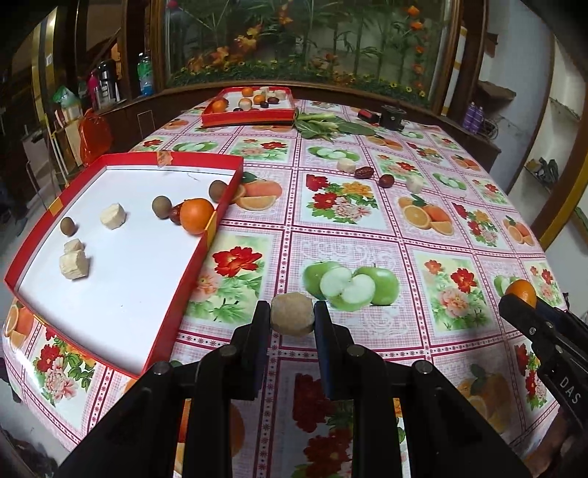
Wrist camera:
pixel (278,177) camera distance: 28.4 cm
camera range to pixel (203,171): 27.5 cm
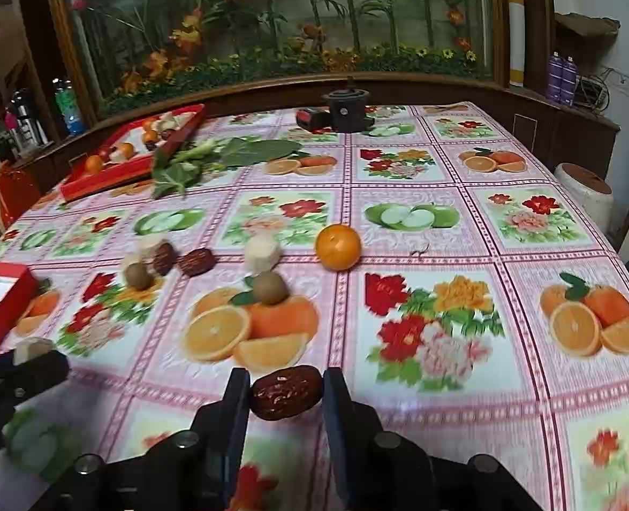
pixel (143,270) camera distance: 23.1 cm
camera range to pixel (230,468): 6.3 cm
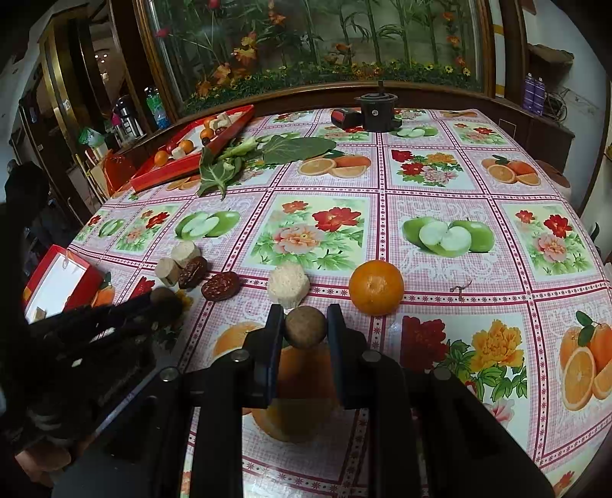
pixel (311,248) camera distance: 18.6 cm
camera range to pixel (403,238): 17.5 cm
